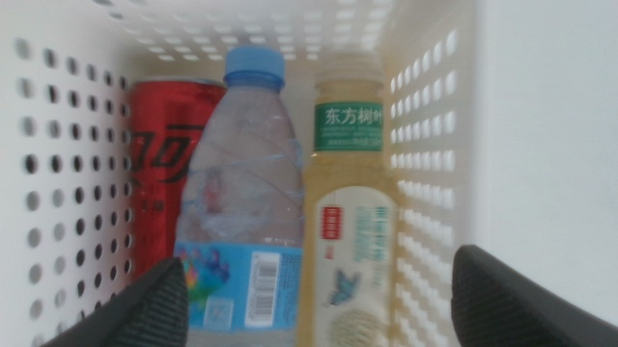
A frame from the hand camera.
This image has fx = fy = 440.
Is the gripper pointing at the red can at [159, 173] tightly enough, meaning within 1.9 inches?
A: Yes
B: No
B

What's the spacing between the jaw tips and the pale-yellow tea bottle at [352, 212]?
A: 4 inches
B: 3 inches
A

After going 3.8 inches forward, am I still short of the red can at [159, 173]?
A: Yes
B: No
A

